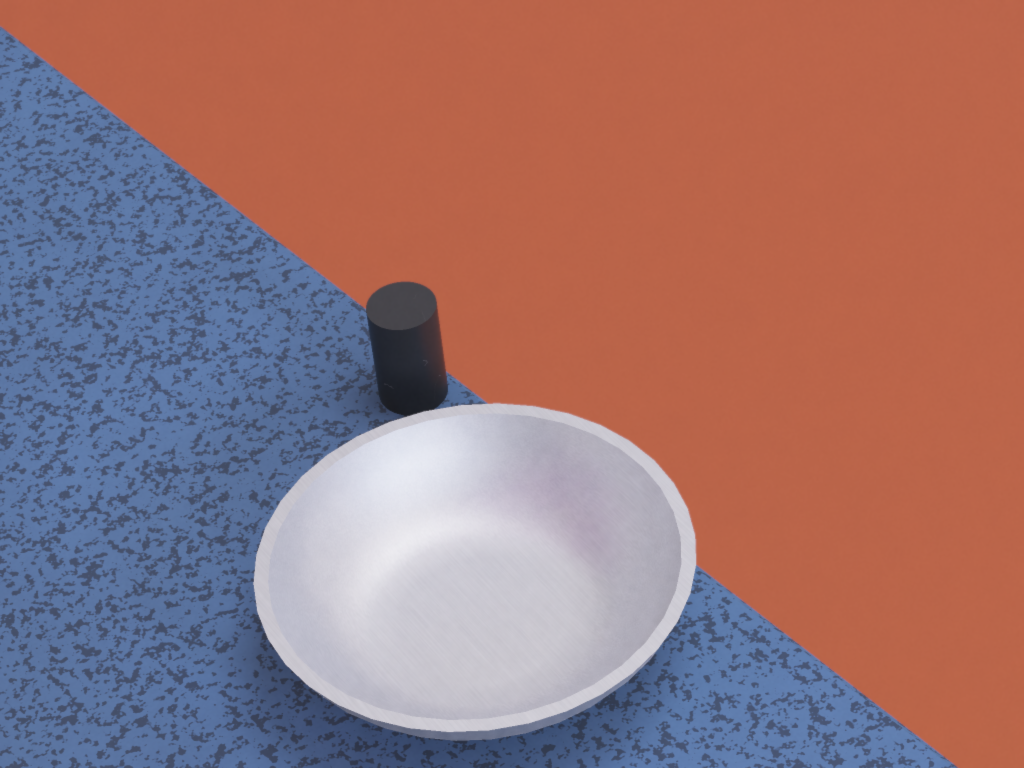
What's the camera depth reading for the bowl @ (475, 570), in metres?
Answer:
0.686 meters.
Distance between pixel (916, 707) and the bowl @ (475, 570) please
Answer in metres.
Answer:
0.795 meters.
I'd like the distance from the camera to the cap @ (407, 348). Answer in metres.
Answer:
0.712 meters.
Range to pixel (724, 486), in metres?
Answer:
1.558 meters.
